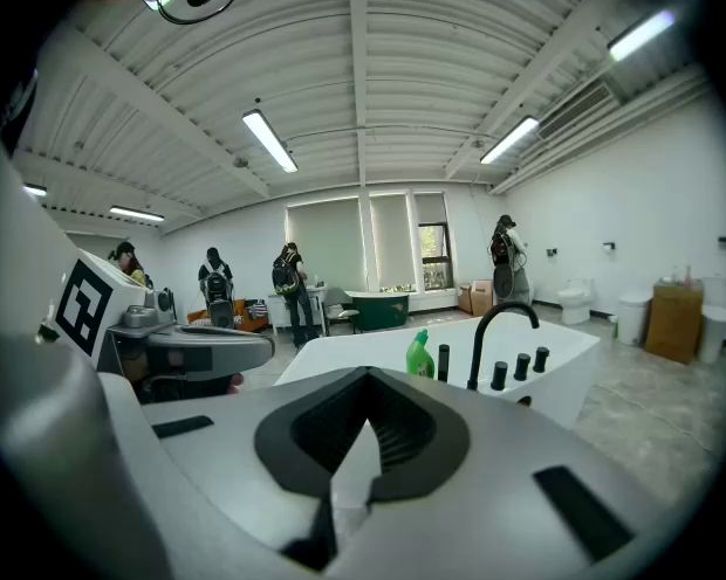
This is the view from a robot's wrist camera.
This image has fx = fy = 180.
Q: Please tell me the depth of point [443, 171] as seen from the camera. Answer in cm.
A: 285.5 cm
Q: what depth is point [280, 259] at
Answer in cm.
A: 227.3 cm
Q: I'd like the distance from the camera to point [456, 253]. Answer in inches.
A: 127.7 in
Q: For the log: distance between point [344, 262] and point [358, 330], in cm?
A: 136.5 cm
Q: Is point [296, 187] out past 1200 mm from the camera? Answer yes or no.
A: yes
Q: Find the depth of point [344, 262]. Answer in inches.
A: 133.7 in
